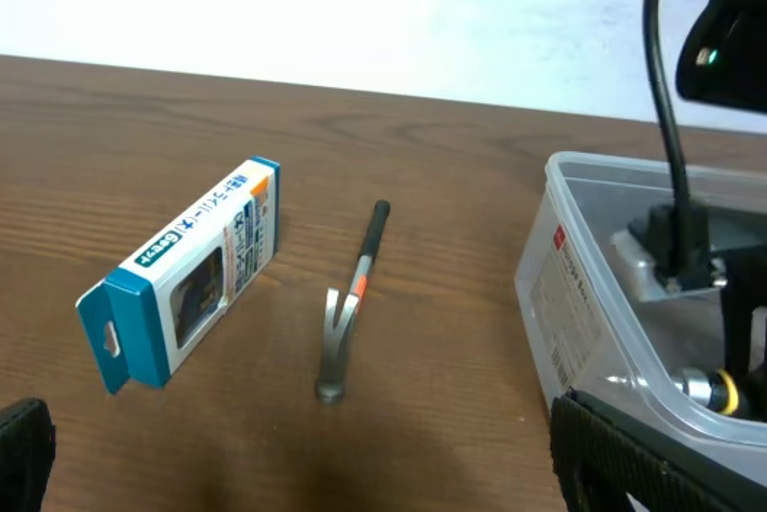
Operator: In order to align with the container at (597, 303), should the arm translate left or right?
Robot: right
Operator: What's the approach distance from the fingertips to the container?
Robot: about 10.5 centimetres
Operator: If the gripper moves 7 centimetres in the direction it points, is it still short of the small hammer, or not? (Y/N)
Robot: Y
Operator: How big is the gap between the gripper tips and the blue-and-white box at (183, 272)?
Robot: about 15.9 centimetres
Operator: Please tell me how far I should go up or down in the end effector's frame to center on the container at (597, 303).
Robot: down: 3.9 centimetres
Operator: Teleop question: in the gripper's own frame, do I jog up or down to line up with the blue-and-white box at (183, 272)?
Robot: down
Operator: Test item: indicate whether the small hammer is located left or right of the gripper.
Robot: right
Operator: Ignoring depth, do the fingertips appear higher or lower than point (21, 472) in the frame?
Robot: higher
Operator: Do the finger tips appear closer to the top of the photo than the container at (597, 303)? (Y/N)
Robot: N
